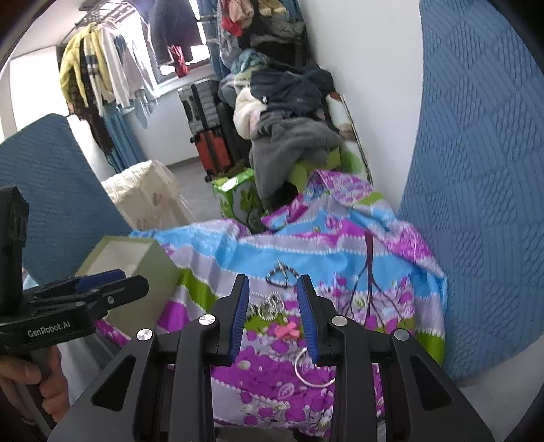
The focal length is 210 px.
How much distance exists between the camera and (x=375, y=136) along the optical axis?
22.35 inches

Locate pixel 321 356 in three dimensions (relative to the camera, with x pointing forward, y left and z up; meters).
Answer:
(0.064, -0.019, -0.047)

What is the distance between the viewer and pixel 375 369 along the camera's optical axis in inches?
7.47

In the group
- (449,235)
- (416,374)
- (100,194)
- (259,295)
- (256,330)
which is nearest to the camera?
(416,374)

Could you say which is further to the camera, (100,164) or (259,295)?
(100,164)

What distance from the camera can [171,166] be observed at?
2271mm

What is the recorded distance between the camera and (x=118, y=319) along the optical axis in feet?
0.784

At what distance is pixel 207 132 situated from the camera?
1.435 m

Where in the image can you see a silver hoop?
[311,369]

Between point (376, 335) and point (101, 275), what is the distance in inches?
9.00

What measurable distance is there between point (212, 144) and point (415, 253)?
1.566 metres

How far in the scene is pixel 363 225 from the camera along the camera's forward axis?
417 millimetres

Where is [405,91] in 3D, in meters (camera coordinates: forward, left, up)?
(0.316, -0.300, 0.299)

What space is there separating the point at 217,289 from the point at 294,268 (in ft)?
0.479

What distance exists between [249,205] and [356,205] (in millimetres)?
528

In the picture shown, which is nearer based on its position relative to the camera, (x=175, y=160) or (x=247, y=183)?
(x=247, y=183)

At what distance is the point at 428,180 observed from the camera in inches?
10.02

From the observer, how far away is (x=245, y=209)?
88.5cm
